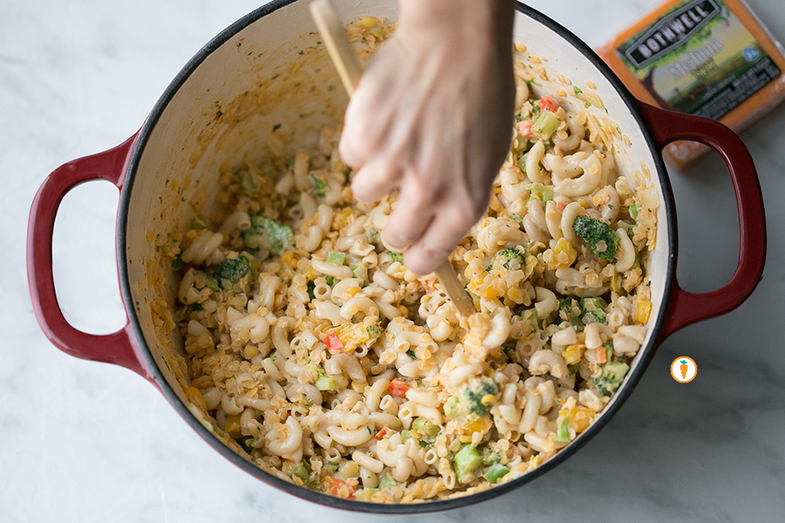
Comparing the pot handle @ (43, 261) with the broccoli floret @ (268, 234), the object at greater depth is the broccoli floret.
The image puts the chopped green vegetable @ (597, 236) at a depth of 46 centimetres.
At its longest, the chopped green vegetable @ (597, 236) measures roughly 3 centimetres.
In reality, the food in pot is 25 centimetres wide.
